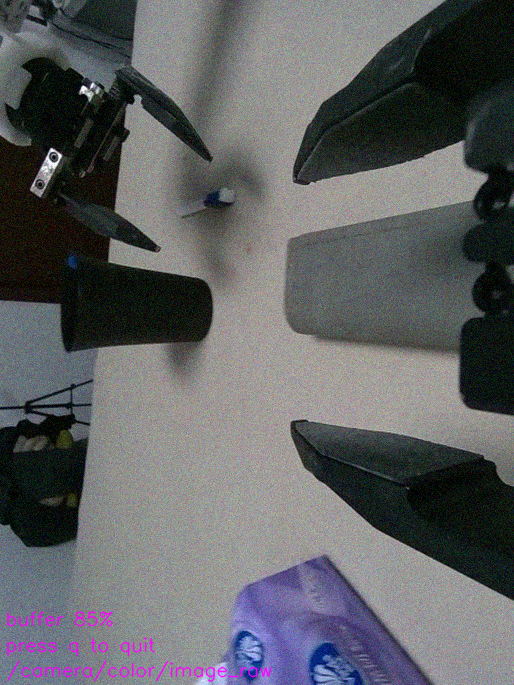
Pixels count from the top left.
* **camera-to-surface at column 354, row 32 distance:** 23.5 cm
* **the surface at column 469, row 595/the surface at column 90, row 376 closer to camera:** the surface at column 469, row 595
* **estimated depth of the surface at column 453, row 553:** 6.6 cm
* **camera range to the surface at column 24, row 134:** 28.0 cm
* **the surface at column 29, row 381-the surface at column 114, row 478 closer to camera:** the surface at column 114, row 478
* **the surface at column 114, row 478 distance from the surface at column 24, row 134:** 51.4 cm
